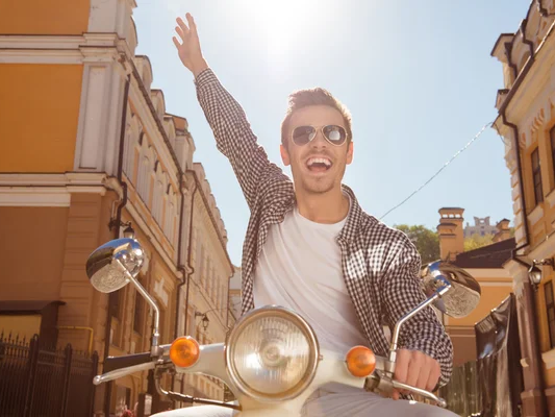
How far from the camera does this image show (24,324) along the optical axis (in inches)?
550

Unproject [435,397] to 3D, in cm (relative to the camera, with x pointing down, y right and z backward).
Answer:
(48, 40, -169)

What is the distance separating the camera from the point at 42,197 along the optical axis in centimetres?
1607

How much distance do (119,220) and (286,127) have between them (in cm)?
1430

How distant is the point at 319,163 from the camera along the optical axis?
247 cm

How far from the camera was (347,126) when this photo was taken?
2.56m

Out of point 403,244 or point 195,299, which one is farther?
point 195,299

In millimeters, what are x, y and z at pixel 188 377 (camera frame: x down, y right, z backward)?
(6554, -3428, -25826)

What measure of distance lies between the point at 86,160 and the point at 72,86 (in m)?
2.09

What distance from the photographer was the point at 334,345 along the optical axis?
2179 mm

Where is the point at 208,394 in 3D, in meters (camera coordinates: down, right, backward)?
(8.76, -3.24, -31.40)

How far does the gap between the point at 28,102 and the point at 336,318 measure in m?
16.1

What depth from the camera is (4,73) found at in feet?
55.6

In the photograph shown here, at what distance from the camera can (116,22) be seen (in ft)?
56.6

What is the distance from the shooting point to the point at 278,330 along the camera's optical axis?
5.12 feet

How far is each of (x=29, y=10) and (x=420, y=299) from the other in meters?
17.5

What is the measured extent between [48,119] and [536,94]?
481 inches

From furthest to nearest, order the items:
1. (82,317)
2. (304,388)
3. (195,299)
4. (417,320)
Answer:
(195,299) > (82,317) > (417,320) > (304,388)

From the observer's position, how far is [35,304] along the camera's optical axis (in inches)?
568

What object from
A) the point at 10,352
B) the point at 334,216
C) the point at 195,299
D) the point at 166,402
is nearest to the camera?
the point at 334,216

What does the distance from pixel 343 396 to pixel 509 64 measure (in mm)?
18888

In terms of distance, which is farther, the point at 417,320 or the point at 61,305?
the point at 61,305

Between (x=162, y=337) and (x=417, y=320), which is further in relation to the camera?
(x=162, y=337)
